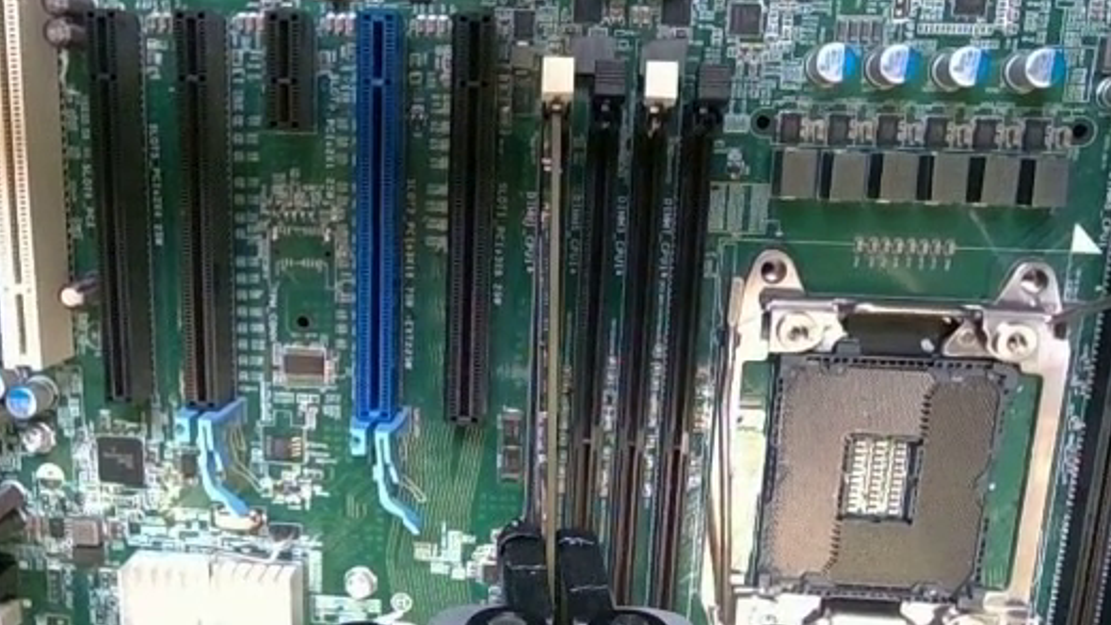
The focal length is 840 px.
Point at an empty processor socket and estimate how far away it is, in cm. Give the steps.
Position in the image: (881, 468)
Endpoints: (767, 466), (983, 484)
Apparent size = √((983 − 767)² + (484 − 466)²) = 217 px
True size ≈ 4.9 cm
Depth = focal length × true size / apparent size = 840 × 4.9 / 217 = 19.0 cm
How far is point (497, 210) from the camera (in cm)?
19.0
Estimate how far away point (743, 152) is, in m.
0.18
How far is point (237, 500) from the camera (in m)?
0.19
